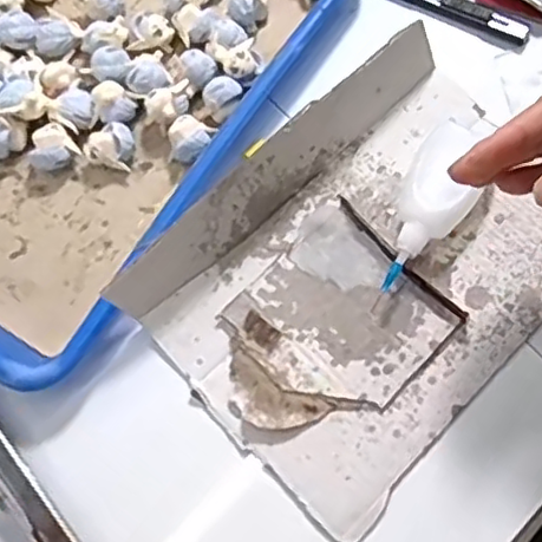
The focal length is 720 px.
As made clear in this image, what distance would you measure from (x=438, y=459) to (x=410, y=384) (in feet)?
0.14

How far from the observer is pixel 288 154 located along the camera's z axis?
408mm

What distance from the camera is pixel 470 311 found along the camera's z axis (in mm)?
400

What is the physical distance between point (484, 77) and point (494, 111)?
25 mm

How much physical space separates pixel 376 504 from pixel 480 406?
7.3 cm

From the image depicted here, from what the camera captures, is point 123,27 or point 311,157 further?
point 123,27

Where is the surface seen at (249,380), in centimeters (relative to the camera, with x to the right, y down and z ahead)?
(-0.9, 5.7, 40.9)

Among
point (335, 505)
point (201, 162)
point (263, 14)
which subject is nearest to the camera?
point (335, 505)

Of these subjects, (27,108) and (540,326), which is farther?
(27,108)

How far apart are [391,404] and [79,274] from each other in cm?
19.3

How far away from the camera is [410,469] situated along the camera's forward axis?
0.39 metres

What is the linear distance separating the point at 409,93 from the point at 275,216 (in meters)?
0.12

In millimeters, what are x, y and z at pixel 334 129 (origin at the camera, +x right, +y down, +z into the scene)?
(38, -84, 423)

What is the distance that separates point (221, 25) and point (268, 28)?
38 mm

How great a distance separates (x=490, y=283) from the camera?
0.40 m

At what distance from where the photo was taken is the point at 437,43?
0.44 metres

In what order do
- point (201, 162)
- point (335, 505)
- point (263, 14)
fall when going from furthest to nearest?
1. point (263, 14)
2. point (201, 162)
3. point (335, 505)

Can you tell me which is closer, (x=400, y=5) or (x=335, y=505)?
(x=335, y=505)

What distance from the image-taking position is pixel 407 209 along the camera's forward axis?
1.299 feet

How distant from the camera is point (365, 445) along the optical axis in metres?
0.39

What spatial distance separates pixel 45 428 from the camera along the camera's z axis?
425 mm

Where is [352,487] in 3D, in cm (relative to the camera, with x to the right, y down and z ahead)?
(4.4, 10.8, 38.7)

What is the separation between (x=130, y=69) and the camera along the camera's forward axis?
0.45m
